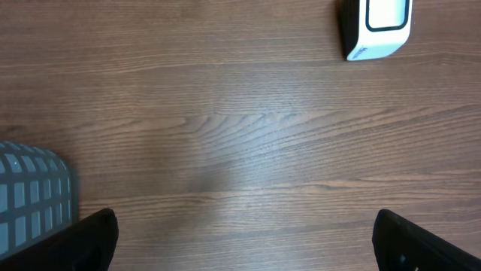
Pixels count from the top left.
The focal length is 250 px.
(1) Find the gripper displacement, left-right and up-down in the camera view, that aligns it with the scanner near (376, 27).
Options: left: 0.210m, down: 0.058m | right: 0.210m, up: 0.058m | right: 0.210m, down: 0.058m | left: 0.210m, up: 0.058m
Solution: right: 0.210m, up: 0.058m
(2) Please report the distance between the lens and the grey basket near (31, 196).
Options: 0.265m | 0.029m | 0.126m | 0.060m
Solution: 0.265m
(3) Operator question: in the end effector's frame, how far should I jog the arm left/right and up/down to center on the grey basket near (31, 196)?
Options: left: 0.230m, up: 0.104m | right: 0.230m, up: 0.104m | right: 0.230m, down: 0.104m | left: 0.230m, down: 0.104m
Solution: left: 0.230m, down: 0.104m
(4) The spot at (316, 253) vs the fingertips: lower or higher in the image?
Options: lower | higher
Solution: lower
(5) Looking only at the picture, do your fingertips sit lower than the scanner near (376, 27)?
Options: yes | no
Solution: yes
